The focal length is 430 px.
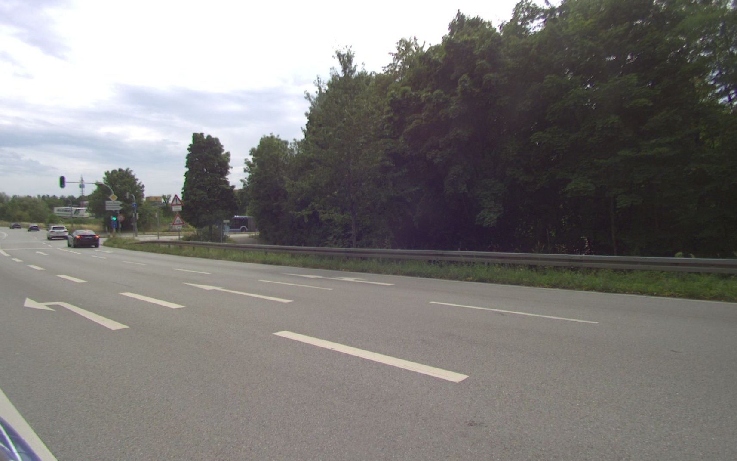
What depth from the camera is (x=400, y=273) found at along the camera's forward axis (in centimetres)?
1408

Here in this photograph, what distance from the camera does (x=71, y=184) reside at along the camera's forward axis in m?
37.9

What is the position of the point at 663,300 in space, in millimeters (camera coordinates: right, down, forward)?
(5926, 1358, 9034)

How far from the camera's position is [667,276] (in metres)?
10.4

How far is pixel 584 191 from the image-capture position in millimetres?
15761

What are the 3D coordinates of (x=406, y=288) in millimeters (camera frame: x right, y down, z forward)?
(967, 1443, 11102)

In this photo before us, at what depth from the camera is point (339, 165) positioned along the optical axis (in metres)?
19.1

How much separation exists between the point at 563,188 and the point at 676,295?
1090 cm

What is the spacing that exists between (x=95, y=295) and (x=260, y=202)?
3202 cm

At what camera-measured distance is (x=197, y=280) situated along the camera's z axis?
12953mm

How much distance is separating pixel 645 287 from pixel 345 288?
6.85 meters

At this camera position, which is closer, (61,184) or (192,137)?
(61,184)

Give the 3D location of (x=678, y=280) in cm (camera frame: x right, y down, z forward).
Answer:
(665, 103, 964)

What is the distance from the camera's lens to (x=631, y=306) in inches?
327

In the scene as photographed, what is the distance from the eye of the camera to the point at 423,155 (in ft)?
60.9

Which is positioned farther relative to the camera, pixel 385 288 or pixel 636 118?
pixel 636 118

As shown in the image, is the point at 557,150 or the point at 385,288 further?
the point at 557,150

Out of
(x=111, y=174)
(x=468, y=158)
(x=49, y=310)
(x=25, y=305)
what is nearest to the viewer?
(x=49, y=310)

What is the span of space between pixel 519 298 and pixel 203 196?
38165 mm

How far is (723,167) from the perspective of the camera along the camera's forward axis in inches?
585

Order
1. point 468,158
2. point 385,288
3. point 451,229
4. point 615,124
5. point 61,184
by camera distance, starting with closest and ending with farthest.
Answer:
point 385,288
point 615,124
point 468,158
point 451,229
point 61,184

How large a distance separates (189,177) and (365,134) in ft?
104

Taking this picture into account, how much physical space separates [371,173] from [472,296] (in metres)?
10.1
